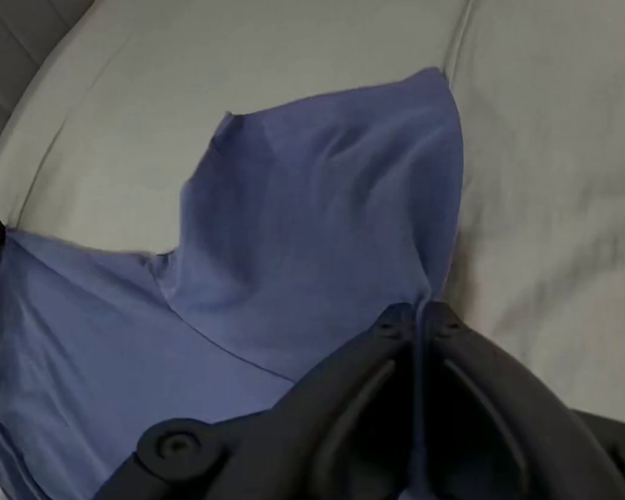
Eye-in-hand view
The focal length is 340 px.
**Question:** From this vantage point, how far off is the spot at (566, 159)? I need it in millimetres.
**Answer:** Somewhere near 142 millimetres.

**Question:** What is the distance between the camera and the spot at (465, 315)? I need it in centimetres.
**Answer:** I'd estimate 14.6 centimetres.

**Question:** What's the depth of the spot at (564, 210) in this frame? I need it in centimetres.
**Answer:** 13.7 centimetres.

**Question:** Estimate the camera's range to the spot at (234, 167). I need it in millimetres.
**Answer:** 222 millimetres or so.

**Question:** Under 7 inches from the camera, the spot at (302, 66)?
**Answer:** No

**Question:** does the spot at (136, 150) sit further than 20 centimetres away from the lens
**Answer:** Yes

